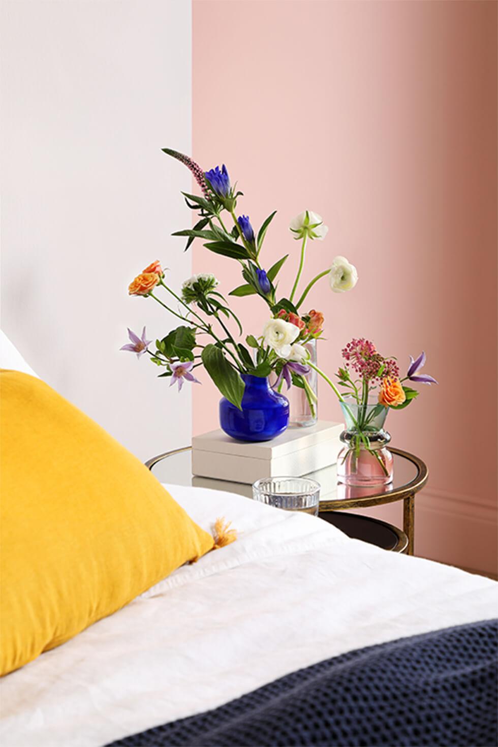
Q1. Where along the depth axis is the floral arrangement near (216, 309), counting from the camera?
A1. The floral arrangement near (216, 309) is at a depth of 1.90 metres.

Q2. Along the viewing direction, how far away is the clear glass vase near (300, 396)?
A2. In camera coordinates, the clear glass vase near (300, 396) has a depth of 2.01 metres.

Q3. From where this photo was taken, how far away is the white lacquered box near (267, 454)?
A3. The white lacquered box near (267, 454) sits 1.86 metres from the camera.

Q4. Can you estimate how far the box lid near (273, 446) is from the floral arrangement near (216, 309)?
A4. Measured in 3D, the distance from the floral arrangement near (216, 309) to the box lid near (273, 446) is 0.22 metres.

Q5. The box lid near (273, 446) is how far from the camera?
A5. The box lid near (273, 446) sits 1.87 metres from the camera.

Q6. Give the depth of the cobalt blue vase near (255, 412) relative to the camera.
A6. The cobalt blue vase near (255, 412) sits 1.88 metres from the camera.

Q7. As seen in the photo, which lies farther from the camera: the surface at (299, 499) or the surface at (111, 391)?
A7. For the surface at (299, 499) versus the surface at (111, 391), the deeper object is the surface at (111, 391).

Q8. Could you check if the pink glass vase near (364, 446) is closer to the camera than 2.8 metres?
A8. yep

